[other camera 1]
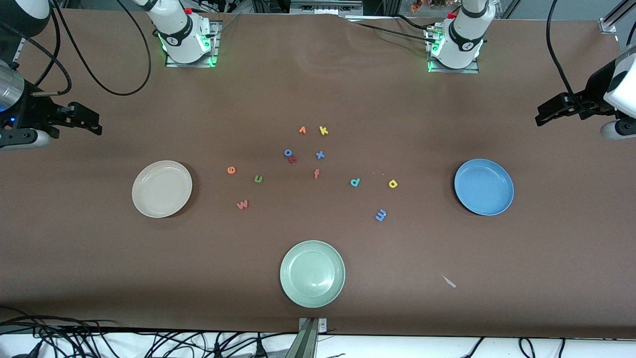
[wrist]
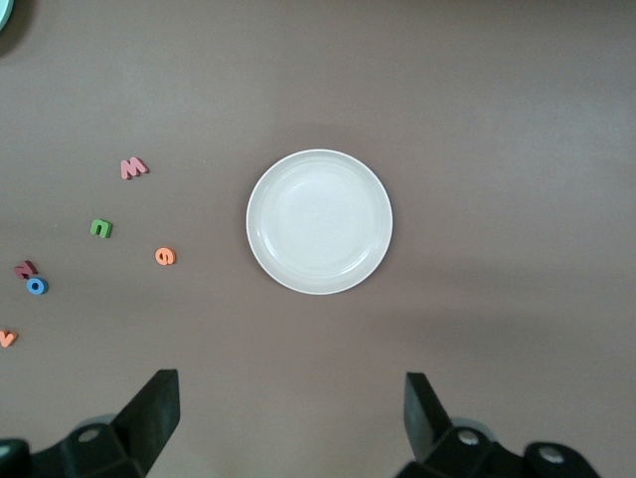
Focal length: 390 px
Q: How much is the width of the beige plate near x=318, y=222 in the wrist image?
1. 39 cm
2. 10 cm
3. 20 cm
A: 3.
